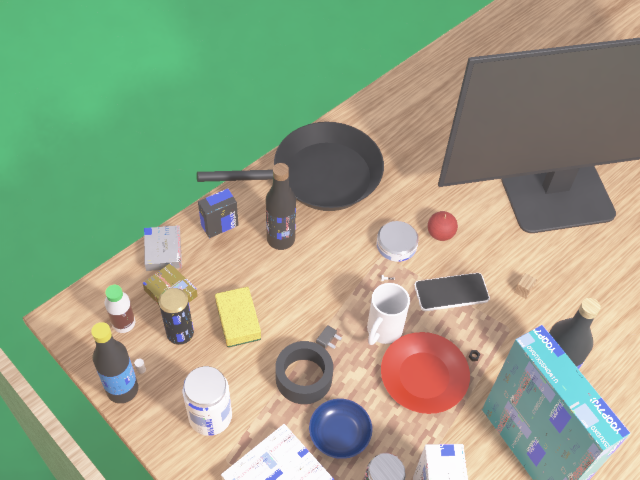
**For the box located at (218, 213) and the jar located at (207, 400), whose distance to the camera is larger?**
the box

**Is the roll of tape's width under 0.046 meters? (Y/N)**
N

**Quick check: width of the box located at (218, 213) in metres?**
approximately 0.08 meters

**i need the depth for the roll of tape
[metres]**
approximately 1.64 meters

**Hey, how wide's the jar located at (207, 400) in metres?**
approximately 0.07 meters

